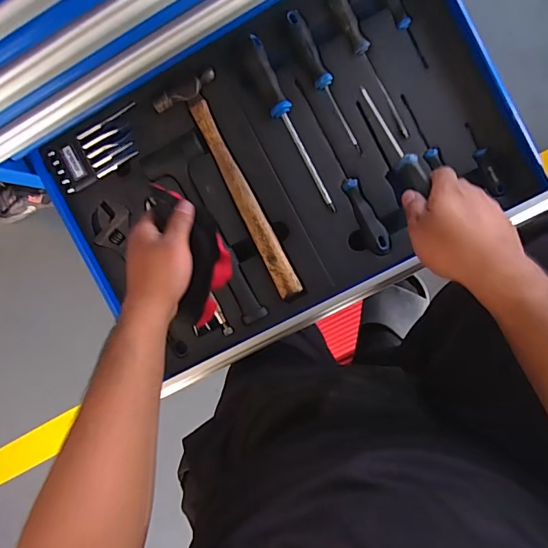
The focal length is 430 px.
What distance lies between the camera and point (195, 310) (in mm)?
463

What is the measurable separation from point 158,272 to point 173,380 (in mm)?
219

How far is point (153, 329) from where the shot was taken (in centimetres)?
41.0

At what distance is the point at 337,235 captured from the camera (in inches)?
23.20

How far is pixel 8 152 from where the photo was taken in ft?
1.796

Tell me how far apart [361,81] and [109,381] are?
1.558 ft

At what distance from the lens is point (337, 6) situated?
569 millimetres

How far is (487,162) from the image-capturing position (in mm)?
564

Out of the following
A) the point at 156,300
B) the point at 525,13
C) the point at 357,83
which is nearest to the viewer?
the point at 156,300

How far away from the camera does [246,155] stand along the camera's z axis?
59.7 cm

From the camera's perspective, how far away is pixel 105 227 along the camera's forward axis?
62.2cm

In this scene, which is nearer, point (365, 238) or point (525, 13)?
point (365, 238)

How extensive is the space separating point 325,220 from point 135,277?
0.274 metres

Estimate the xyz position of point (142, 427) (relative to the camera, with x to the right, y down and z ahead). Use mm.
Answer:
(-117, 136, 382)

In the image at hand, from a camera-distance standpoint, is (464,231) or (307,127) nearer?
(464,231)

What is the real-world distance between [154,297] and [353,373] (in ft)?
0.670

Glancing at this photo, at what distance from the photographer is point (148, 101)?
60.4 cm

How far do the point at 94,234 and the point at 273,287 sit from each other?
0.898 feet

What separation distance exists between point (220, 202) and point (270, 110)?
0.142 meters

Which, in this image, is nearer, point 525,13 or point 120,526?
point 120,526

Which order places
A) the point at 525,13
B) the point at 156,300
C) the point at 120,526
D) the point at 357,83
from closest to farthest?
the point at 120,526 → the point at 156,300 → the point at 357,83 → the point at 525,13

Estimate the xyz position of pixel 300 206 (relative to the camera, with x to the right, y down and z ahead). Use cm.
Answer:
(3.6, -9.2, 59.1)

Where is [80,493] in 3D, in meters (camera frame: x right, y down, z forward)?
(-0.142, 0.161, 0.316)
